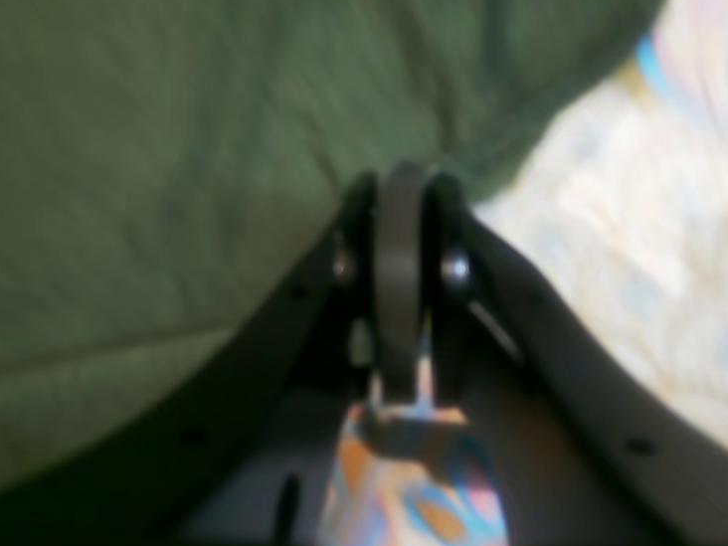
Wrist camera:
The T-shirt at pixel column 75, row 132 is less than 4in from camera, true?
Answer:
no
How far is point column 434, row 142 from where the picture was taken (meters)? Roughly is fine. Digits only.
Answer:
0.17
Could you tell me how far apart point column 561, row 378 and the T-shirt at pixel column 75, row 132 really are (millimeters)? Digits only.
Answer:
208
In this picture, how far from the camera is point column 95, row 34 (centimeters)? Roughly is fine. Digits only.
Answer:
21
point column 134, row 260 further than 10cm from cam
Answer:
yes
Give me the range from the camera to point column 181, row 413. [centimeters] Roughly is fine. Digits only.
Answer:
6
